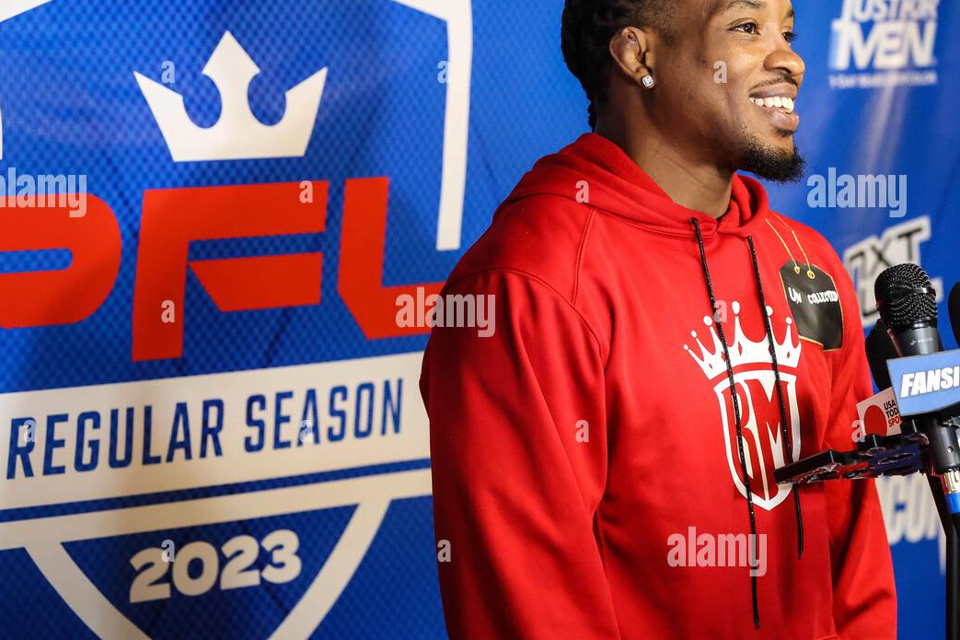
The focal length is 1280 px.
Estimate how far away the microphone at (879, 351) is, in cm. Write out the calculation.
Opposite edges: (873, 325), (889, 386)
True size parallel to the image plane ~ 7.6 cm
Size in the image = sqrt((889 - 873)**2 + (386 - 325)**2) = 63 px
Distance from the camera = focal length * true size / size in the image = 1280 * 7.6 / 63 = 154.4 cm
